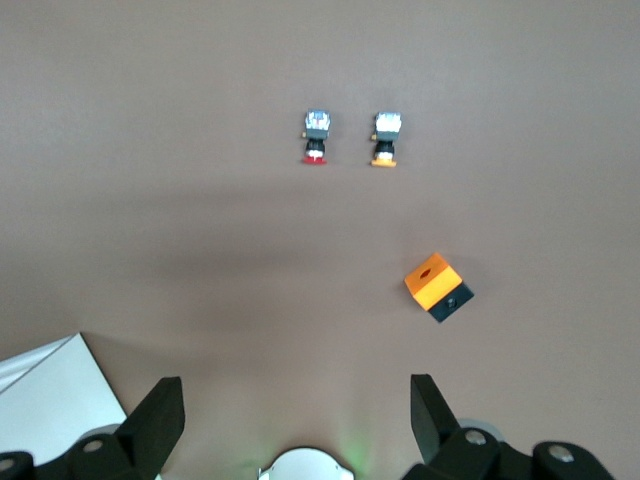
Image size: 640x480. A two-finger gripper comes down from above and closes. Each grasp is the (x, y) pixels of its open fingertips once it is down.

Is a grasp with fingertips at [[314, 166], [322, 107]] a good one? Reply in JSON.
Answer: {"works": true}

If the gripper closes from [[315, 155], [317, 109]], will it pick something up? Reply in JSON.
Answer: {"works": false, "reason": "finger_hits_object"}

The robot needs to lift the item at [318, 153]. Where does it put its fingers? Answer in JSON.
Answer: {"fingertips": [[300, 136], [333, 138]]}

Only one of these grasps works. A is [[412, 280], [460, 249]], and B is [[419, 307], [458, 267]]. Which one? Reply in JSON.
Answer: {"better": "B", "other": "slips"}

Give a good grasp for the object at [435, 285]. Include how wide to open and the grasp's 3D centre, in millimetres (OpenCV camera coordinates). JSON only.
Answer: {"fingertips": [[417, 306], [461, 270]], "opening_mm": 90, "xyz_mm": [185, 75, 615]}

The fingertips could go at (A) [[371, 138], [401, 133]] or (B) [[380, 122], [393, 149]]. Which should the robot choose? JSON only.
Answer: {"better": "A", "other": "too_narrow"}

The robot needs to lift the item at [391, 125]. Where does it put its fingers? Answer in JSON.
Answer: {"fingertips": [[368, 138], [401, 140]]}

